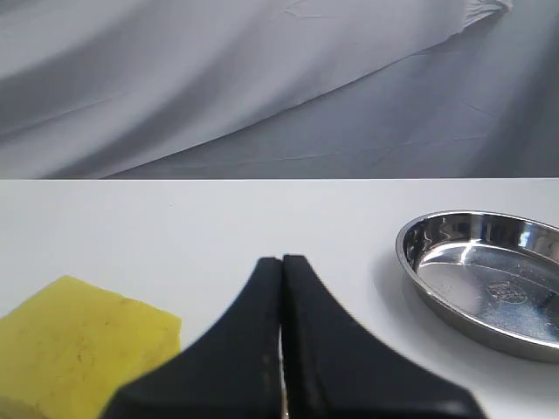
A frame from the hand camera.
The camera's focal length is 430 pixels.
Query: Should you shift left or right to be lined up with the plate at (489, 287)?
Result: right
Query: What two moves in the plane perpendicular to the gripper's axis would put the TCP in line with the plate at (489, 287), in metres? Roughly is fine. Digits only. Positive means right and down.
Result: 0.21, 0.17
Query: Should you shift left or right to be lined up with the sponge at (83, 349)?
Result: left
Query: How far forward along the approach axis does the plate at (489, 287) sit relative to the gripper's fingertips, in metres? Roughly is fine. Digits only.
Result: 0.27
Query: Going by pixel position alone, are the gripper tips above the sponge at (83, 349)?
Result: yes
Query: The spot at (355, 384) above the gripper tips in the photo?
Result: no
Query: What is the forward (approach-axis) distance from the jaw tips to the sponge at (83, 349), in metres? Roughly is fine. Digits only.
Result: 0.13
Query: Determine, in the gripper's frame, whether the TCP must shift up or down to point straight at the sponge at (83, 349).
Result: down
